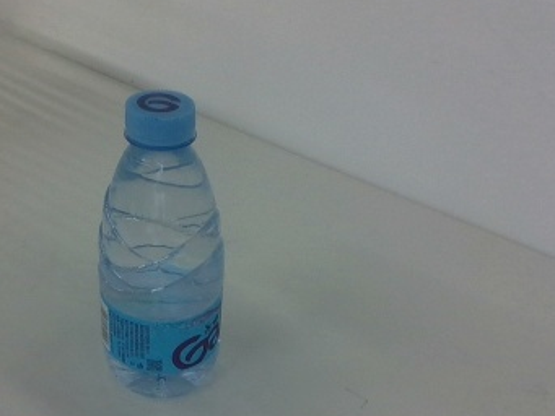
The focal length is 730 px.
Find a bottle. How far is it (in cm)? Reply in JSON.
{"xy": [160, 246], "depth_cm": 34.4}
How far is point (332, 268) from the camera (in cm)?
50.7
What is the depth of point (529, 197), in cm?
52.2
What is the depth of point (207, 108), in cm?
68.1
